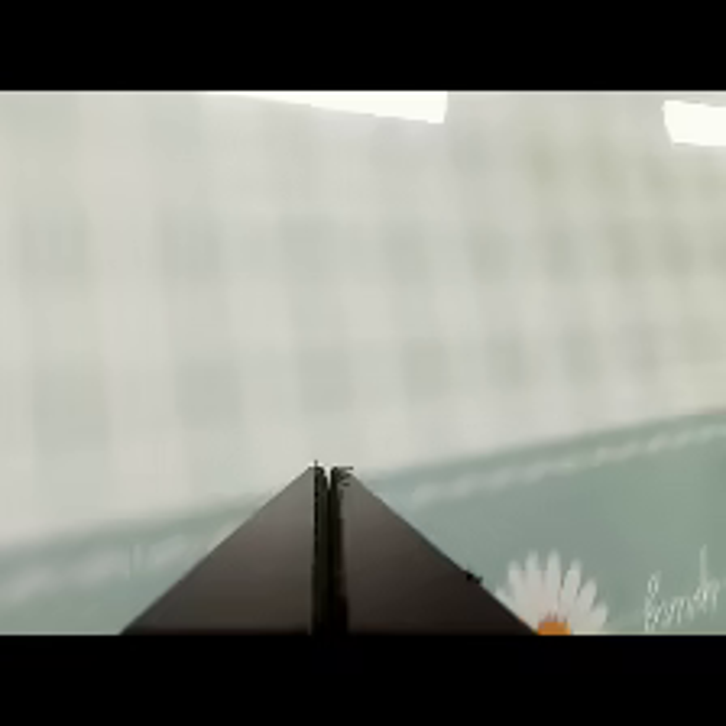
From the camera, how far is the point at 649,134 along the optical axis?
0.699m

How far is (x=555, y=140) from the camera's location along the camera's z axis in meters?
0.631

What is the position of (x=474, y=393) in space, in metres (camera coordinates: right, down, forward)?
(0.095, 0.013, 0.541)

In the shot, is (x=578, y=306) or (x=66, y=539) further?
(x=578, y=306)

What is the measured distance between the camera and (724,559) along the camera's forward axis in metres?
0.630

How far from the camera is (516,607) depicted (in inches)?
20.44

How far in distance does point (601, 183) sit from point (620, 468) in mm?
239

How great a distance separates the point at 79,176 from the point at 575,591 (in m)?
0.424

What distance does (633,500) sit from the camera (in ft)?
1.956

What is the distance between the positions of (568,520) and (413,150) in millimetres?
288

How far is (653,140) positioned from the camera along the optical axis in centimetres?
70.1

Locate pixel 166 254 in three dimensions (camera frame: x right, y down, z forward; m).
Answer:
(-0.098, -0.069, 0.444)

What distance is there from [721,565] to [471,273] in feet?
1.039

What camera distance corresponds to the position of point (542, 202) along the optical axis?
61.3 cm

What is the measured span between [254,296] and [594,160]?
0.348m

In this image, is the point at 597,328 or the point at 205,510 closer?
the point at 205,510

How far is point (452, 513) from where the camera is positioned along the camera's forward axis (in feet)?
1.678

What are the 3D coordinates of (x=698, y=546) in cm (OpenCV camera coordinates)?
(28.7, 13.6, 62.0)

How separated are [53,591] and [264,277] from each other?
0.696 ft

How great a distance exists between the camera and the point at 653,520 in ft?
1.973

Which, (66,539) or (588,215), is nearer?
(66,539)
